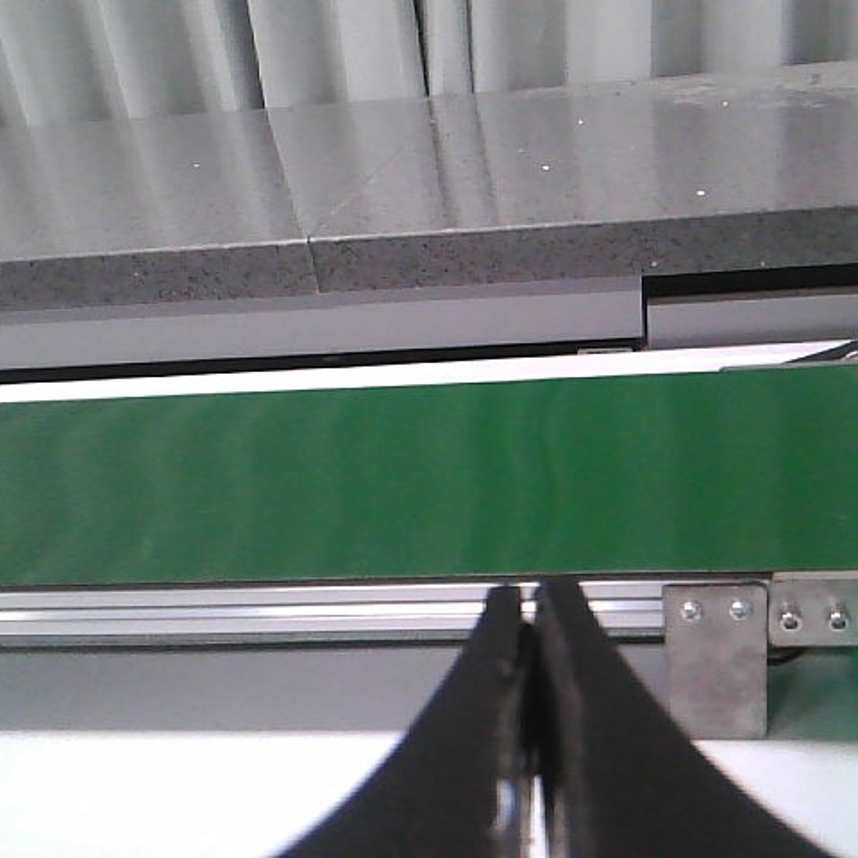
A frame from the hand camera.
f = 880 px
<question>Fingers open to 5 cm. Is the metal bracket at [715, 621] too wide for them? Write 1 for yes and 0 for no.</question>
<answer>0</answer>
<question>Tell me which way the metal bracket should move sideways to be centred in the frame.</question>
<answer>left</answer>
